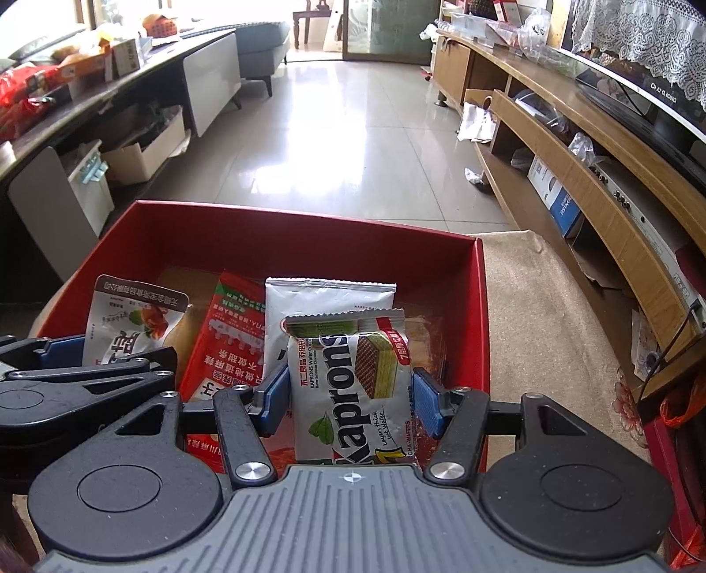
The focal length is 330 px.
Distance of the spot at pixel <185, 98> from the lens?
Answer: About 27.8 inches from the camera.
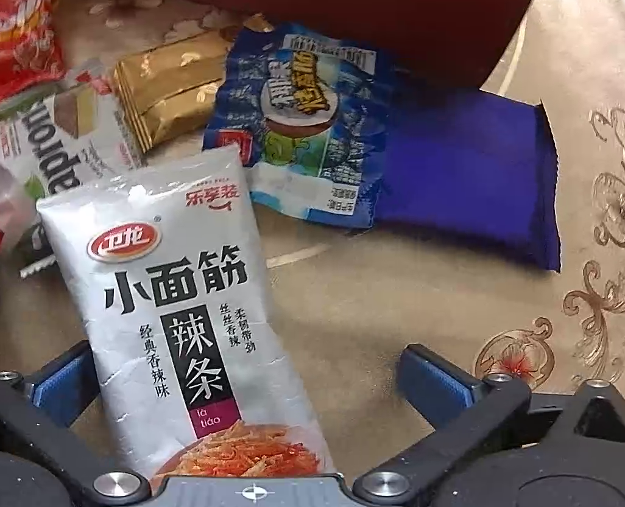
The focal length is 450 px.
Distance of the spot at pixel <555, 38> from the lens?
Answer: About 8.5 inches from the camera.
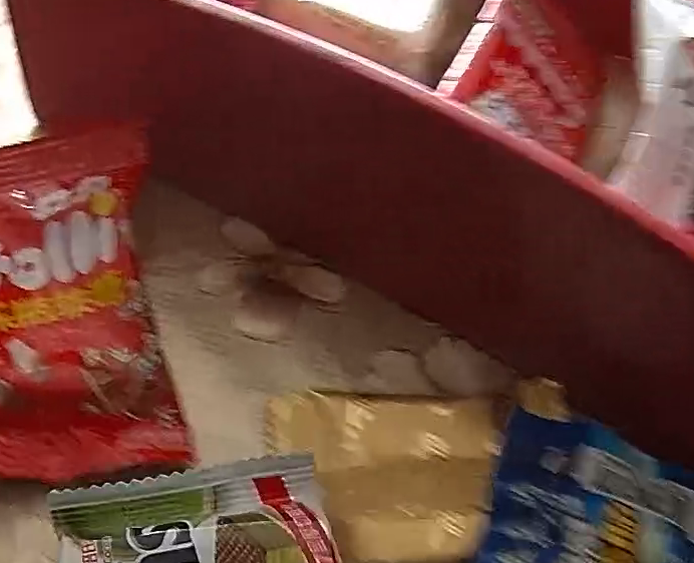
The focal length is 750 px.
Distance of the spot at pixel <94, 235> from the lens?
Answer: About 7.1 inches from the camera.
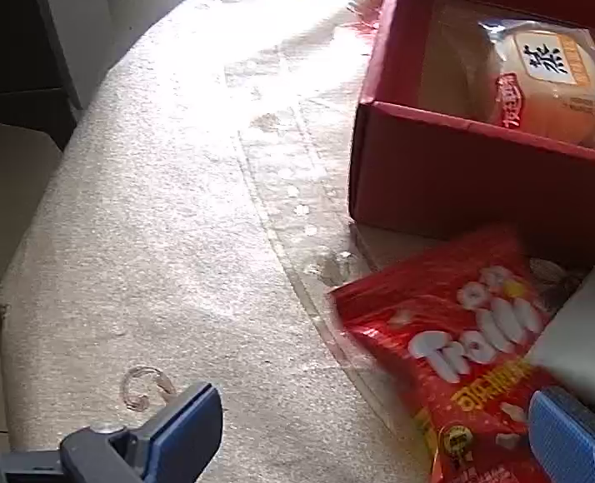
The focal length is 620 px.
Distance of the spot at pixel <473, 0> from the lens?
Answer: About 12.8 inches from the camera.
